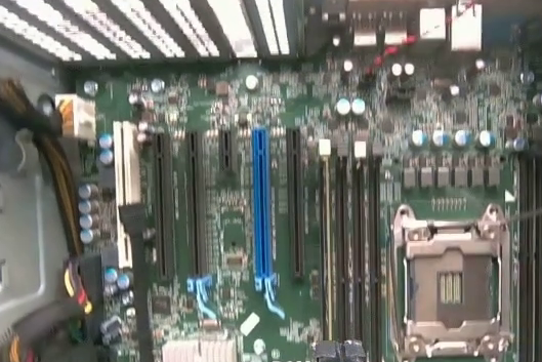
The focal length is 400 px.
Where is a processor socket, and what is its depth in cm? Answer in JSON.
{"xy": [453, 262], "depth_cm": 25.2}
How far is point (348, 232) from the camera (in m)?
0.25
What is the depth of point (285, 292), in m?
0.26
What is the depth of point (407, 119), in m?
0.25
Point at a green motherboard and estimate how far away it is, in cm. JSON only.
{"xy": [356, 142], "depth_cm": 24.9}
